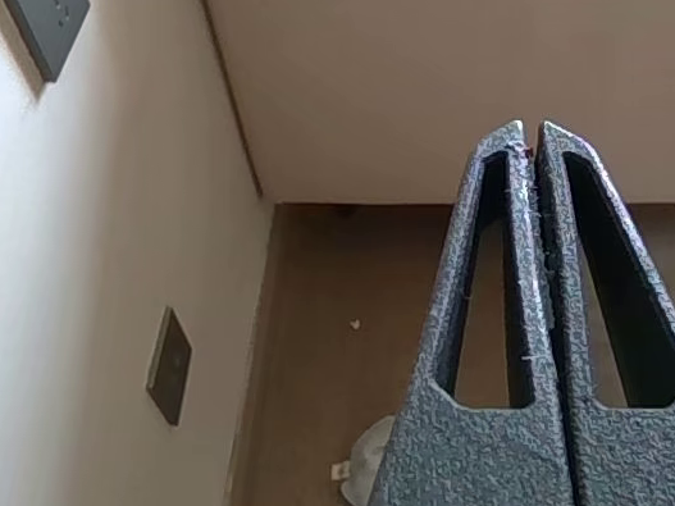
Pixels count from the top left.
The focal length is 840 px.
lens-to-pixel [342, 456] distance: 1.141 m
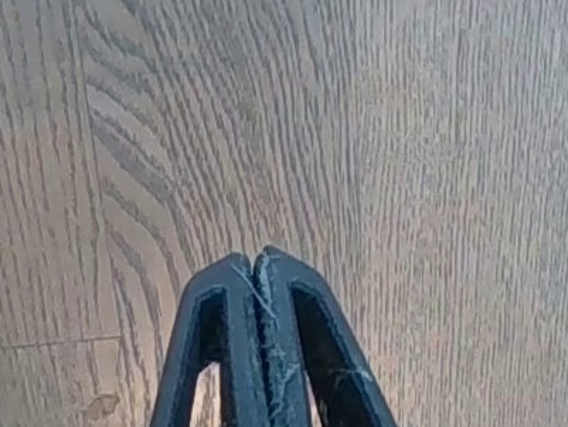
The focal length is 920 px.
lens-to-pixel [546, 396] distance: 0.494 m
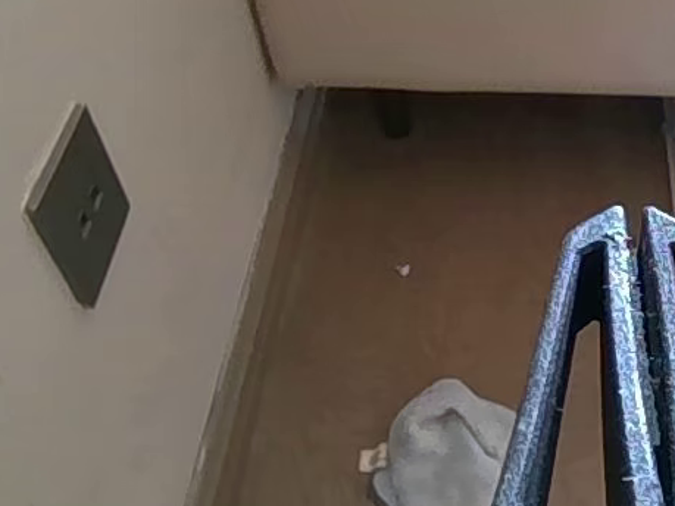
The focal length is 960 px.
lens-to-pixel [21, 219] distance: 0.530 m
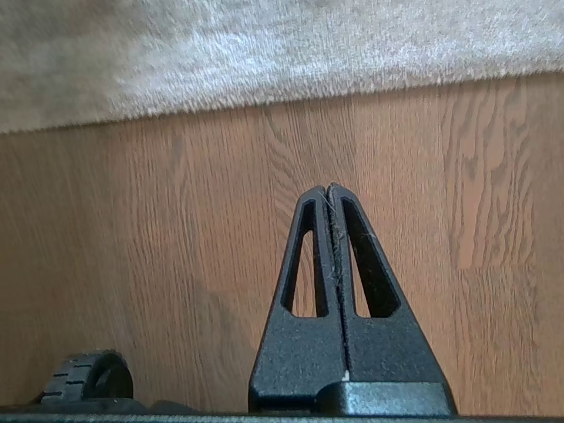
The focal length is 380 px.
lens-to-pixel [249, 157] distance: 0.560 m
